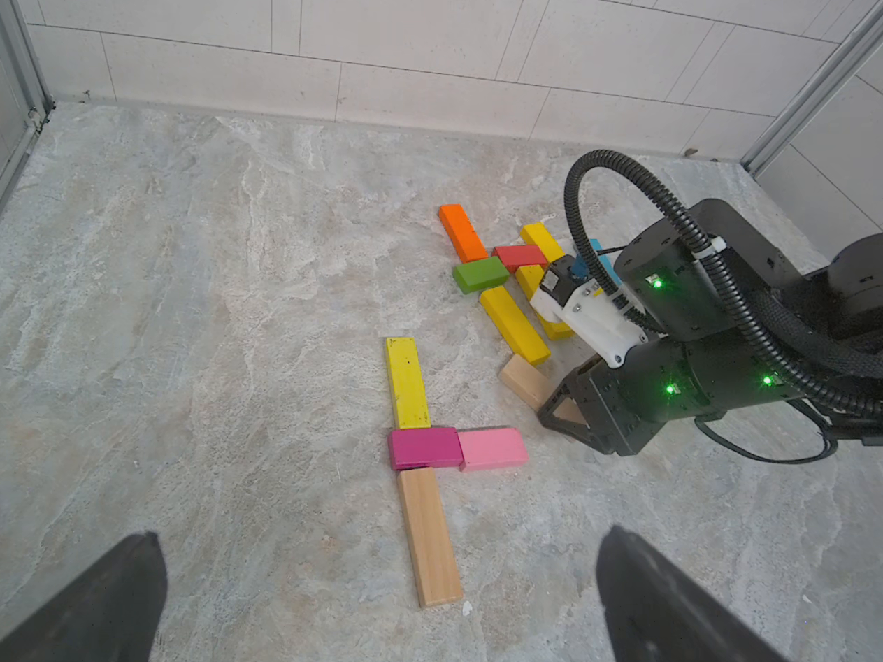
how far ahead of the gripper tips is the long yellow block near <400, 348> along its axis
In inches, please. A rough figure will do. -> 12 inches
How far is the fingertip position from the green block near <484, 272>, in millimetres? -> 438 millimetres
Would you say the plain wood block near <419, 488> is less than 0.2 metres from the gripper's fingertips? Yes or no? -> No
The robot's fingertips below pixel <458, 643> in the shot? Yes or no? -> No
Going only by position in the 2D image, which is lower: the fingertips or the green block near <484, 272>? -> The fingertips
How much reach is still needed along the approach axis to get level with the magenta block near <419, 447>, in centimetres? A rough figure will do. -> 23 centimetres
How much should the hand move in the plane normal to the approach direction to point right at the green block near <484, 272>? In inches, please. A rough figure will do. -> 4 inches right, 5 inches down
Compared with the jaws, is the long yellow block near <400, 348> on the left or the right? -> Right
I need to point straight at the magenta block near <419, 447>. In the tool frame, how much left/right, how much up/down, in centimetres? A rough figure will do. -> 3 centimetres right, 20 centimetres down
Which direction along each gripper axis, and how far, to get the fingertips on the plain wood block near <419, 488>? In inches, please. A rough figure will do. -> 1 inch right, 8 inches down, 8 inches forward
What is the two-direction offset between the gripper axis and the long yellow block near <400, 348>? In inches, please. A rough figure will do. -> 1 inch right; 6 inches down
